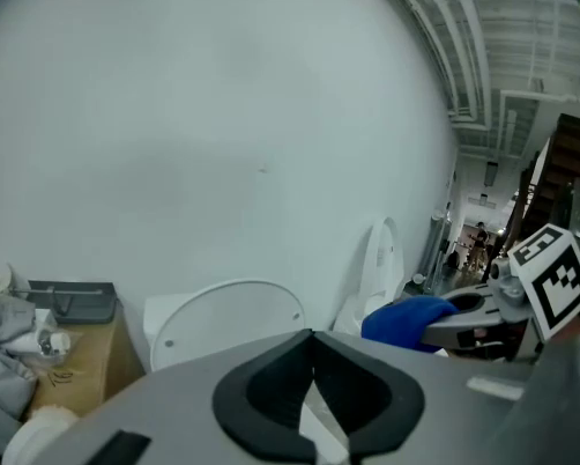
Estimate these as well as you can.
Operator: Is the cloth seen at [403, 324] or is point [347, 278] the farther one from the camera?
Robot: Point [347, 278].
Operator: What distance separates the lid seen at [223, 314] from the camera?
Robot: 0.302 metres.
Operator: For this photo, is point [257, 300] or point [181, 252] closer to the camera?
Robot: Point [257, 300].
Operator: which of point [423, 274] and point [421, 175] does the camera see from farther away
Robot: Point [423, 274].
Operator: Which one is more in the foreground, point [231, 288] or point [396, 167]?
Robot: Point [231, 288].
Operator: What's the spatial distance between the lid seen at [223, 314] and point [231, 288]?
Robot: 0.055 metres.
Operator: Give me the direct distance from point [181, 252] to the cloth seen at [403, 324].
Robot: 0.530 metres.
